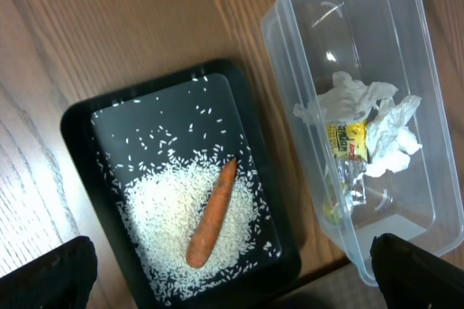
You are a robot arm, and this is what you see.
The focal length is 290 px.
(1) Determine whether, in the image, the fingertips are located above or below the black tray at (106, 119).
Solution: below
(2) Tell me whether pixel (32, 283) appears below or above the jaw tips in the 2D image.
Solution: below
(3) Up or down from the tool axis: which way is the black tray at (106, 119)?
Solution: down
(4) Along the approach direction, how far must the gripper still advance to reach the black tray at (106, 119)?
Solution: 23 centimetres
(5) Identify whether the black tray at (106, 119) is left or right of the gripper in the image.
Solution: left
